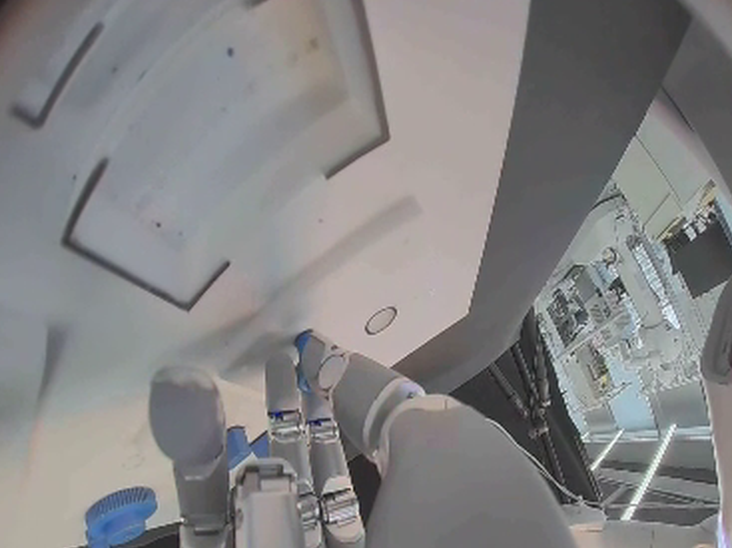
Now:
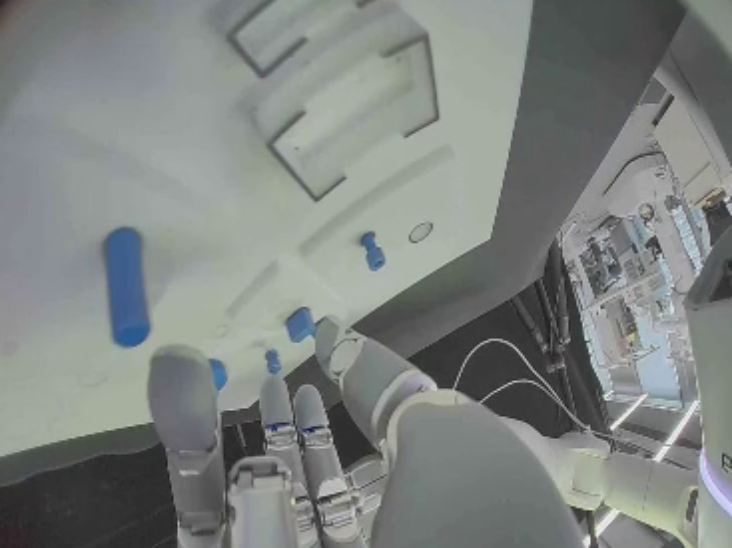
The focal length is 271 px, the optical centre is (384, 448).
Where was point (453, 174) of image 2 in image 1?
[420, 240]
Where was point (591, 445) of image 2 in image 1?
[585, 518]
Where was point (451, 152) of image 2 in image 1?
[416, 207]
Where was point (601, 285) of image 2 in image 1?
[569, 334]
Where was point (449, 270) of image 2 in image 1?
[420, 354]
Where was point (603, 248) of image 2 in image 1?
[568, 297]
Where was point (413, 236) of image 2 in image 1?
[371, 326]
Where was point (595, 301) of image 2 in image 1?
[565, 350]
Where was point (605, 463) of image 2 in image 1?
[602, 535]
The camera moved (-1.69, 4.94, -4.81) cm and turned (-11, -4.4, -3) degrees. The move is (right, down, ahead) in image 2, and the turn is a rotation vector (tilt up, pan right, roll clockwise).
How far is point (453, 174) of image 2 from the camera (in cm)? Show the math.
In image 1: (420, 240)
Lens distortion: too large to triangulate
Estimated depth ≈ 14.7 cm
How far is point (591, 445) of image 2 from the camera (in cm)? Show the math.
In image 1: (585, 518)
Lens distortion: too large to triangulate
Estimated depth ≈ 41.9 cm
